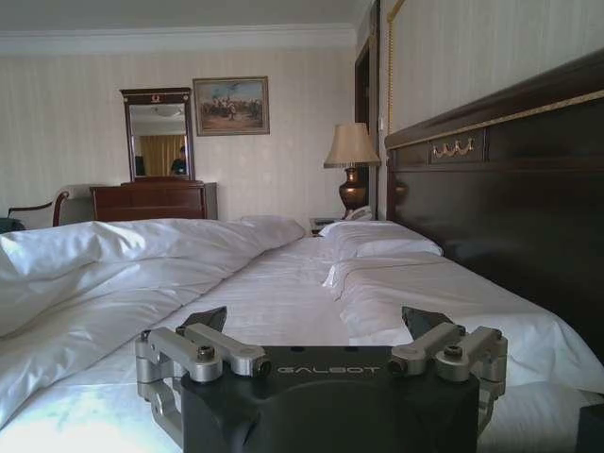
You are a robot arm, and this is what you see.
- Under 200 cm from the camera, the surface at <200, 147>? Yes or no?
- No
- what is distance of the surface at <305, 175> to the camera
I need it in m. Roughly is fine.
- It's 4.08 m away.
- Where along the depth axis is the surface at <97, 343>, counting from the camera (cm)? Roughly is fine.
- I'd estimate 80 cm.
